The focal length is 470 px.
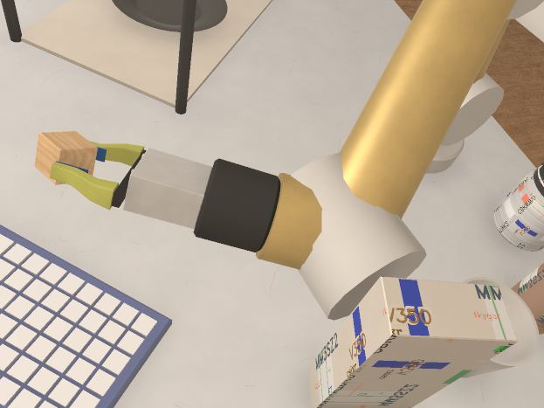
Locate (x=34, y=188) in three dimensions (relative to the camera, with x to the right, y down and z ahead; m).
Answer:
(-0.246, -0.017, 0.510)

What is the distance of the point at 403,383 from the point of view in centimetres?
36.6

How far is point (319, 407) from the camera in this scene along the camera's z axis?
414 mm

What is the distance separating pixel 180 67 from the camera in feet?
1.85

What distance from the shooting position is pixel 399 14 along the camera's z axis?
92.0 cm

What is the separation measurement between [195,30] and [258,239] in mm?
434

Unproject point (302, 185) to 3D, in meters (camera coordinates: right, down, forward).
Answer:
(0.026, -0.015, 0.393)

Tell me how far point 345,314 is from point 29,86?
1.529 feet

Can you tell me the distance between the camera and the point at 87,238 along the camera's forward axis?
0.49m

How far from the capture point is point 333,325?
0.48 metres

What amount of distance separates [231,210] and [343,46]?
53.4cm

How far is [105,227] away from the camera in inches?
19.65

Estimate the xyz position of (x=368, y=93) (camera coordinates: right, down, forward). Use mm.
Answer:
(154, -175, 738)

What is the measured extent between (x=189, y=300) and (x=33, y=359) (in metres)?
0.14

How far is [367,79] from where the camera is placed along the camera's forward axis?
0.76 meters

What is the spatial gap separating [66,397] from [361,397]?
0.24m

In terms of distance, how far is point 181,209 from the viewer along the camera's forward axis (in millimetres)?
376

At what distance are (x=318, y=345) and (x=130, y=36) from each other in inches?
19.75
